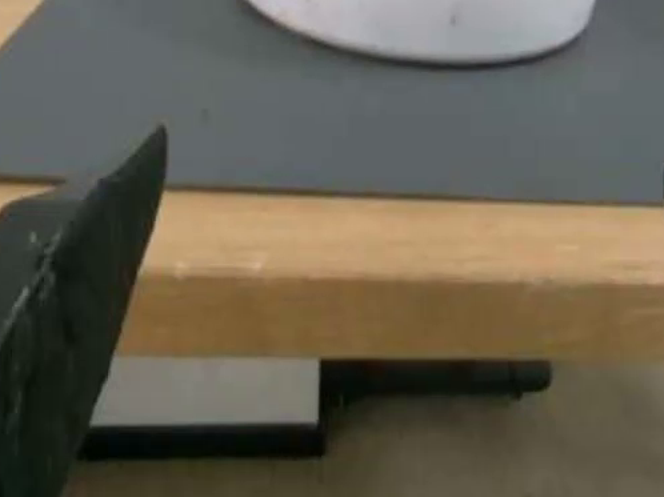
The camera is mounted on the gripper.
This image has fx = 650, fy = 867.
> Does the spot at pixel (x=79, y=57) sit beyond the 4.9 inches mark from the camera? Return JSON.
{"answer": true}
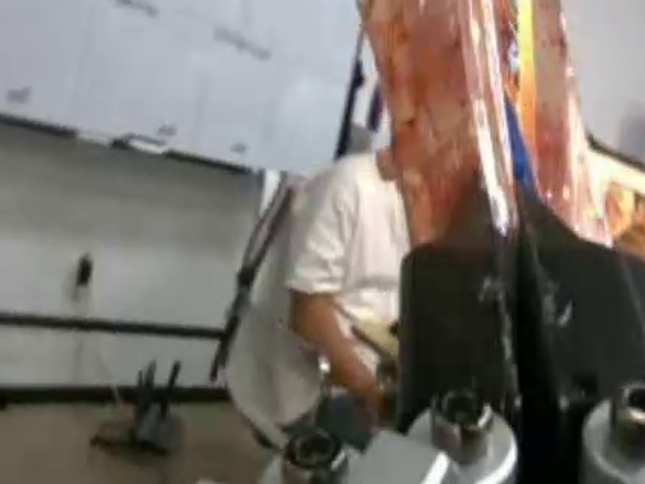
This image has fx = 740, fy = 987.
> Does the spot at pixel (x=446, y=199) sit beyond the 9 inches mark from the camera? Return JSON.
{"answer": false}
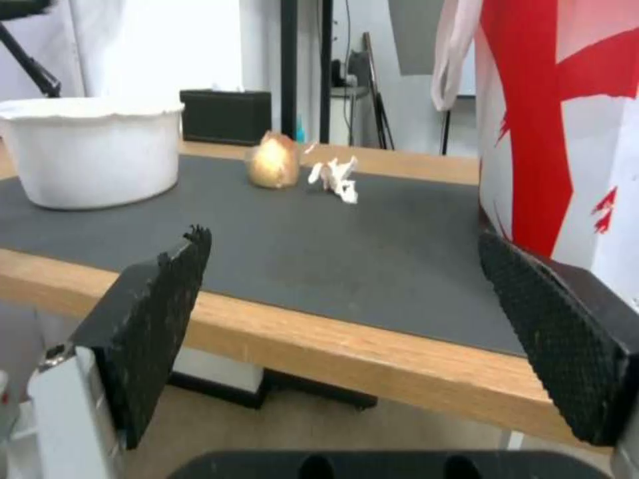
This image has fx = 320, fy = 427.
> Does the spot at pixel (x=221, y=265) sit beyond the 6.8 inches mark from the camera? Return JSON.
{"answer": true}
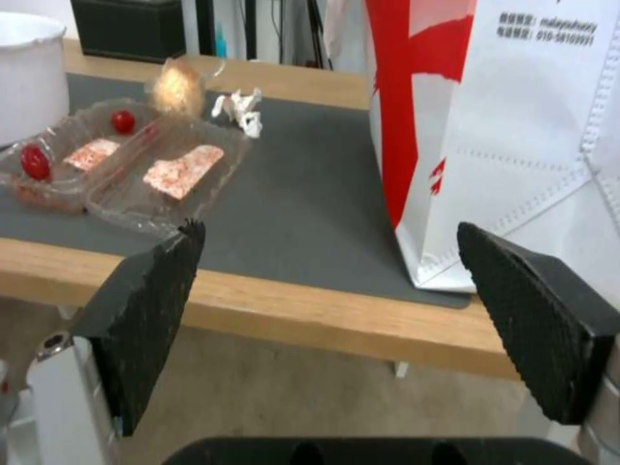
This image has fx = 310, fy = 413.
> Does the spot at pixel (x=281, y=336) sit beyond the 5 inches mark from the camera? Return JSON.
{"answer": true}
